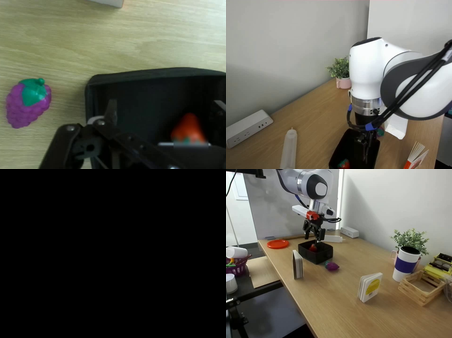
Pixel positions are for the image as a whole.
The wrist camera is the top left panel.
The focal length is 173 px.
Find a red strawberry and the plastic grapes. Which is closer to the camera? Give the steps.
Red strawberry: at (188, 128), depth ≈ 24.2 cm
Plastic grapes: at (26, 105), depth ≈ 20.3 cm
Depths: 20.3 < 24.2
Closer to the camera: plastic grapes
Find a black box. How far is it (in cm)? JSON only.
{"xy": [161, 73], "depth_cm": 21.4}
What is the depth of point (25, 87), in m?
0.203
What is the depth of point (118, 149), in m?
0.090
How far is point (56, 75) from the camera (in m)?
0.237
